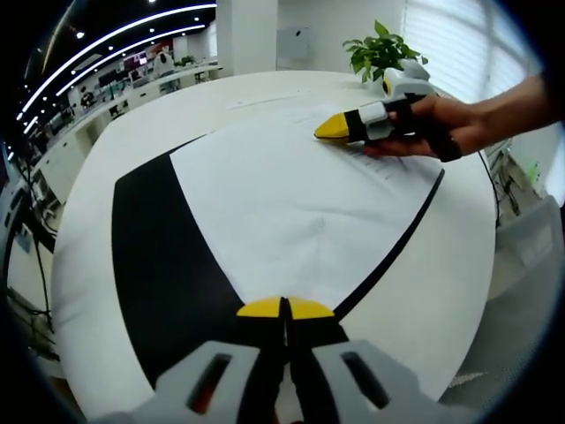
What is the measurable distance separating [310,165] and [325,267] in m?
0.13

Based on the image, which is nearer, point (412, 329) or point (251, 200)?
point (412, 329)

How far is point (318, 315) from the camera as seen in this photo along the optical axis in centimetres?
8.2

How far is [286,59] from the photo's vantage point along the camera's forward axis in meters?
2.59

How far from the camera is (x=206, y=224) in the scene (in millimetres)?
163

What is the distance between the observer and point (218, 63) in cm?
211.7

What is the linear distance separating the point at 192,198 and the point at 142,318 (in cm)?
13.4

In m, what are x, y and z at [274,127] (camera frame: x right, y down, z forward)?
(-0.017, -0.138, 0.284)

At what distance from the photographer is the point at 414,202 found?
0.18 meters

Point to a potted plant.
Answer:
(380, 49)

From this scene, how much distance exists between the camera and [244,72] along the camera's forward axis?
212.4 centimetres

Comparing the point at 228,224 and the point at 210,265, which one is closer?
the point at 210,265

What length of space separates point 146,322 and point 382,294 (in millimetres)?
193

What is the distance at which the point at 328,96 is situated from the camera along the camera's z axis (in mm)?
474

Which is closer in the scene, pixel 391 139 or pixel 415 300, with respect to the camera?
pixel 415 300

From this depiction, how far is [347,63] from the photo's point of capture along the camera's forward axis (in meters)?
1.93

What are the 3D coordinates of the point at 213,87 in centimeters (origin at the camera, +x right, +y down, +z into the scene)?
(-28.7, -49.8, 58.6)

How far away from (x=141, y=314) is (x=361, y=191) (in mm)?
245
